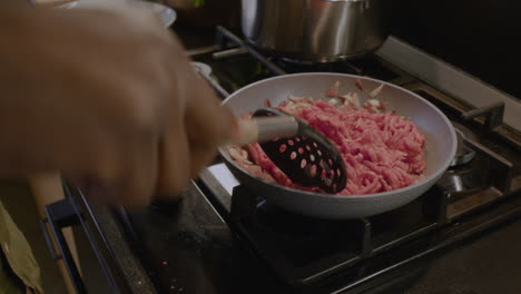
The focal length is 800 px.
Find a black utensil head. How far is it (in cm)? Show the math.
Position in the image: (306, 156)
Edge pixels: (253, 115), (344, 186)
Apparent size = √((344 - 253)² + (186 - 115)²) = 115 px
Actual size ≈ 12.9 cm
Distance from the camera = focal length · actual size / apparent size = 800 · 12.9 / 115 = 89.7 cm
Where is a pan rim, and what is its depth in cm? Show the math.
Position in the image: (350, 196)
Edge pixels: (220, 147), (454, 152)
Apparent size = √((454 - 220)² + (152 - 147)²) = 234 px
Actual size ≈ 25.9 cm
Distance from the camera = focal length · actual size / apparent size = 800 · 25.9 / 234 = 88.5 cm
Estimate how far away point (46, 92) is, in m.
0.583
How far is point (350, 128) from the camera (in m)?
1.011
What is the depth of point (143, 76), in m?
0.609
